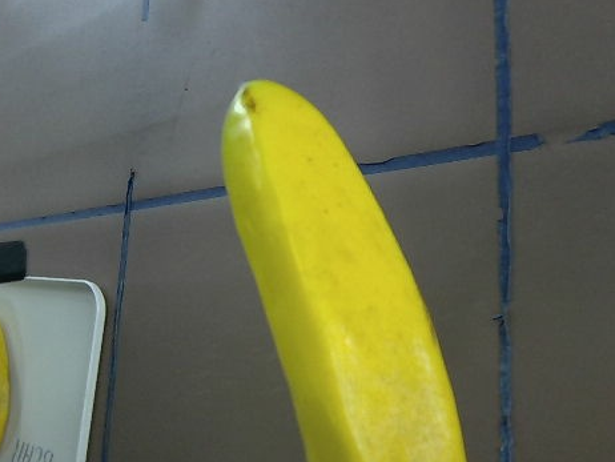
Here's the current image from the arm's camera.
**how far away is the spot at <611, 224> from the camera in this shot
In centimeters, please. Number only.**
34.6

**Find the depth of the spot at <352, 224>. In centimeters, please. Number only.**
13.9

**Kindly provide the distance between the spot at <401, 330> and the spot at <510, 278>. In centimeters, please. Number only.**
27.2

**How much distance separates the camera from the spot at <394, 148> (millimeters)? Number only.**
449

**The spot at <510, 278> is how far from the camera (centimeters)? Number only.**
37.8

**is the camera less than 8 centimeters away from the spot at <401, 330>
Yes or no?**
no

